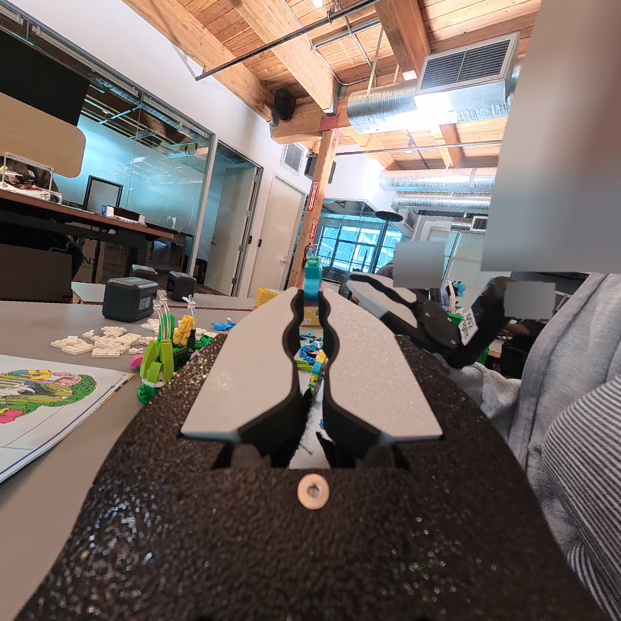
greater camera distance (the teal brick at pixel [312, 273], the spot at [519, 360]) = spot at [519, 360]
far object the spot at [598, 570] vs the spot at [479, 560] = spot at [598, 570]
distance camera to the spot at [70, 198] (m) = 2.86
